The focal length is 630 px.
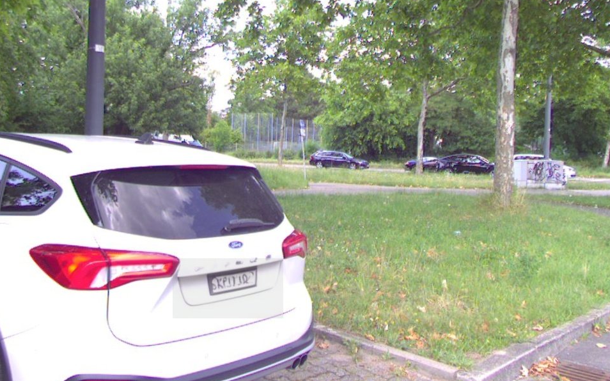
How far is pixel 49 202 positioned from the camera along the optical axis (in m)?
2.96

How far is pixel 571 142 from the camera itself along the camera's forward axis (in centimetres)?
6850

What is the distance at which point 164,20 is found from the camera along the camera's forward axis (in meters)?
28.1

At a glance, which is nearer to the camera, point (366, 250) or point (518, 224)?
point (366, 250)

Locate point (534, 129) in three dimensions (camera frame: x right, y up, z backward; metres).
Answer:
(25.06, 6.56, -72.30)

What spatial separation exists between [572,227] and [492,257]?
390 centimetres

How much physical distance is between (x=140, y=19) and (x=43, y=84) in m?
5.52

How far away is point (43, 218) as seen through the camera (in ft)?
9.54

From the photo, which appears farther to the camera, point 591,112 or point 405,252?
point 591,112

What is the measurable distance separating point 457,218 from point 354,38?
28573mm

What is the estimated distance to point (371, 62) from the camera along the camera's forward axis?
1425 inches

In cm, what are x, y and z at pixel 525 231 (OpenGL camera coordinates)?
(345, -60, -1044)

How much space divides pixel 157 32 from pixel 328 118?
39.5 m

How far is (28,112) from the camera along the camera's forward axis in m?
21.9

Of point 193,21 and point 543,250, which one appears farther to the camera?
point 193,21

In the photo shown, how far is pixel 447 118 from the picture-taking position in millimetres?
62759

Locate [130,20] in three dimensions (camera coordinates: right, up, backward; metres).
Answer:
(-7.61, 7.08, -26.61)

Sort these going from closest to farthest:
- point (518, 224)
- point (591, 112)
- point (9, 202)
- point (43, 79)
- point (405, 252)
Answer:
point (9, 202)
point (405, 252)
point (518, 224)
point (43, 79)
point (591, 112)

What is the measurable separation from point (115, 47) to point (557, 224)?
18930 millimetres

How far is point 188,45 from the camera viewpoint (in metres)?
26.2

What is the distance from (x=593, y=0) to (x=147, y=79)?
50.9 ft

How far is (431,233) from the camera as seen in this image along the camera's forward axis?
947cm

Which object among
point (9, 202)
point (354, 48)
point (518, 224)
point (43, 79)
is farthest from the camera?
point (354, 48)
